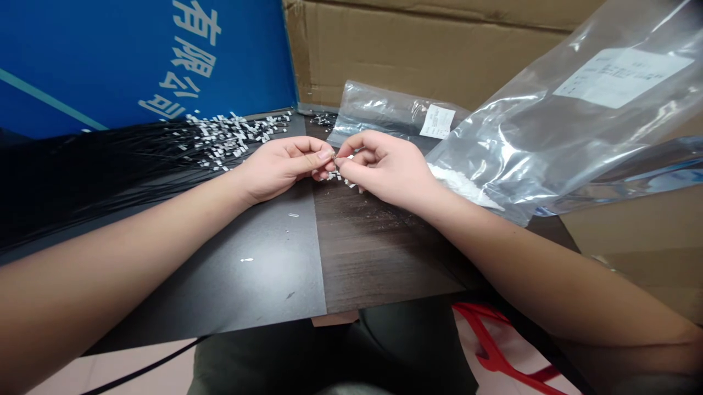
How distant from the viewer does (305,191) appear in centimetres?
26.8

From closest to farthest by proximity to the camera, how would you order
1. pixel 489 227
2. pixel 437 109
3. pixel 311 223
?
1. pixel 489 227
2. pixel 311 223
3. pixel 437 109

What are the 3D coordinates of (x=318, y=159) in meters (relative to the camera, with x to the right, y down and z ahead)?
(-0.032, -0.062, 0.210)

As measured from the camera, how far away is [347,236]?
23.3 centimetres

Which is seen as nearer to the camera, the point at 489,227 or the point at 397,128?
the point at 489,227

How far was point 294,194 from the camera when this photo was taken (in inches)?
10.42

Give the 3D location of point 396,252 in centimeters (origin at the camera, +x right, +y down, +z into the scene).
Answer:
(6.7, 9.3, 22.7)

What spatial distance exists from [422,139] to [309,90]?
0.773ft

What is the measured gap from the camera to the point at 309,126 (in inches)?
14.15

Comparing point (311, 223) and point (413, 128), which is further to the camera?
point (413, 128)

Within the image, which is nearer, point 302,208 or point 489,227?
point 489,227

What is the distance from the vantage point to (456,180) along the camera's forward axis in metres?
0.269

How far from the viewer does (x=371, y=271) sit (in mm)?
212

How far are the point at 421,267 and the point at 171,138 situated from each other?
43.6cm

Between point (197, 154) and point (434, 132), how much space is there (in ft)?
1.302

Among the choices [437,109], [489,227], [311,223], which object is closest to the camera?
[489,227]

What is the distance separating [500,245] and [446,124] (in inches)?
10.70

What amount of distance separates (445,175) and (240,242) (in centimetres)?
31.9

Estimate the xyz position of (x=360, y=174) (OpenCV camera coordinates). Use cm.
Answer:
(1.6, -3.3, 18.1)

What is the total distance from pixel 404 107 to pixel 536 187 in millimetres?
249

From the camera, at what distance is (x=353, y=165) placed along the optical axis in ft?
0.617

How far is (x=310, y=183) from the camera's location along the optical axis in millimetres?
277

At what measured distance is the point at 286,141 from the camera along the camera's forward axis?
8.15 inches
